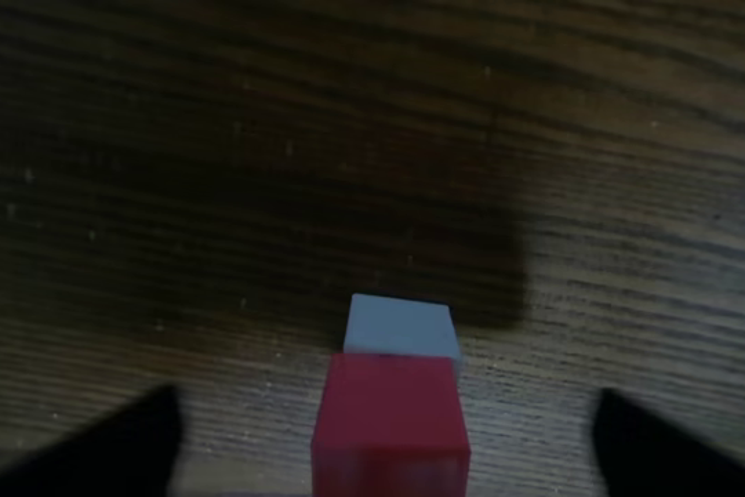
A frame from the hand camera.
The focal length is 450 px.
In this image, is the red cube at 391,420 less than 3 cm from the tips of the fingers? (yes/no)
Yes

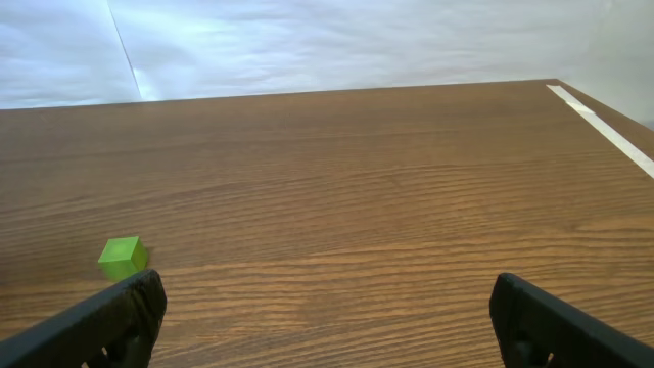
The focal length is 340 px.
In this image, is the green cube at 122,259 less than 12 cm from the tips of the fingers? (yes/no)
No

